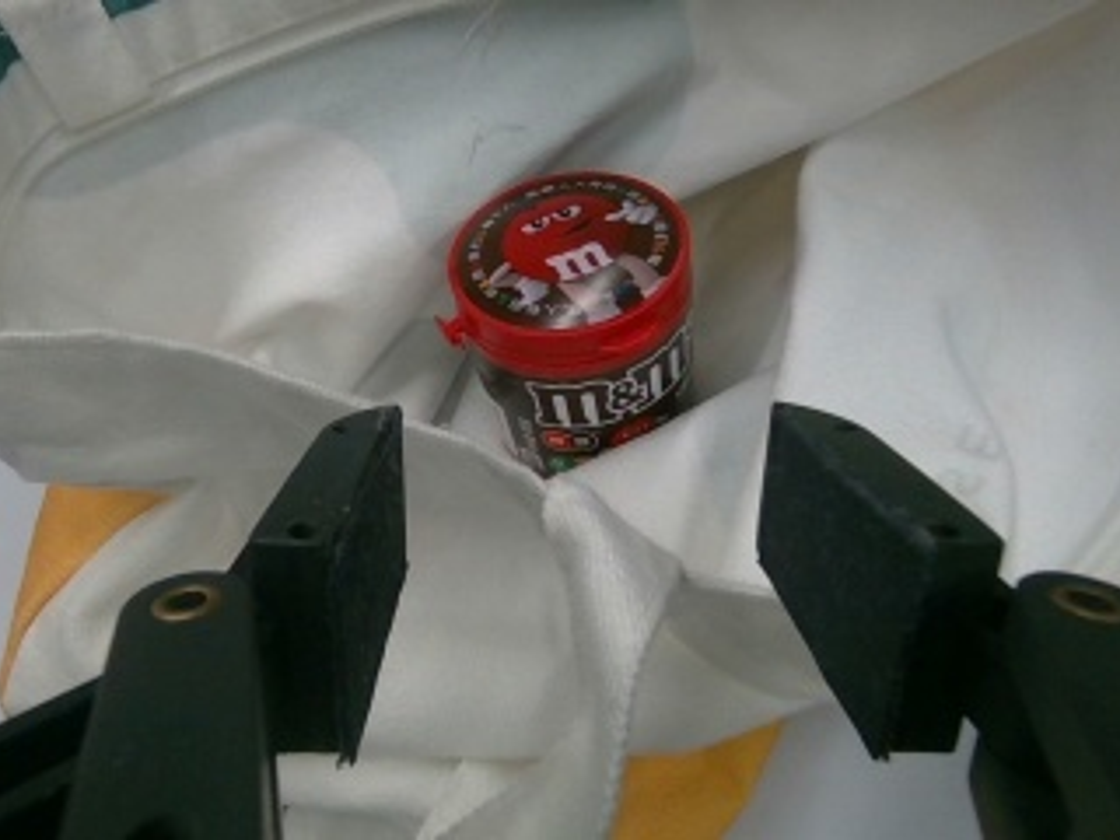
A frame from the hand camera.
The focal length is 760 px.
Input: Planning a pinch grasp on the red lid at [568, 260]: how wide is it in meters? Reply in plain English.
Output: The breadth of the red lid at [568, 260] is about 0.061 meters.
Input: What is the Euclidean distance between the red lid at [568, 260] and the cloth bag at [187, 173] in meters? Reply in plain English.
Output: The distance separating the red lid at [568, 260] and the cloth bag at [187, 173] is roughly 0.114 meters.
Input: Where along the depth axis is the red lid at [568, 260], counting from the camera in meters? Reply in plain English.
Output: The distance between the lens and the red lid at [568, 260] is 0.192 meters.
